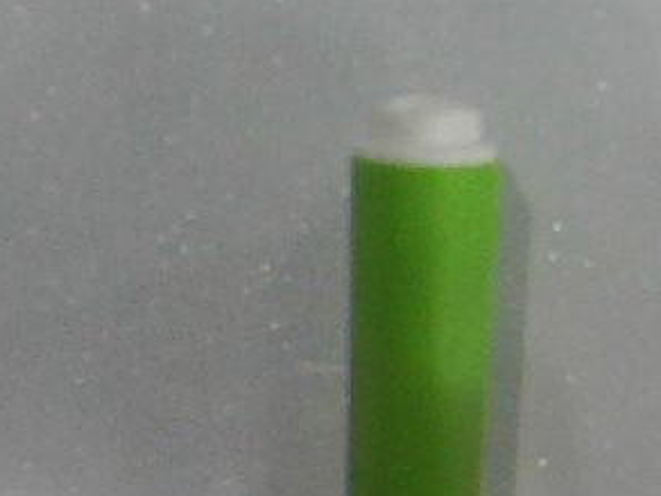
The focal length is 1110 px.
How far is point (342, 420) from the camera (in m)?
0.14
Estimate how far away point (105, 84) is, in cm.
13.0
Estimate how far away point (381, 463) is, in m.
0.12
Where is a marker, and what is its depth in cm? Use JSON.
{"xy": [426, 175], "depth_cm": 11.3}
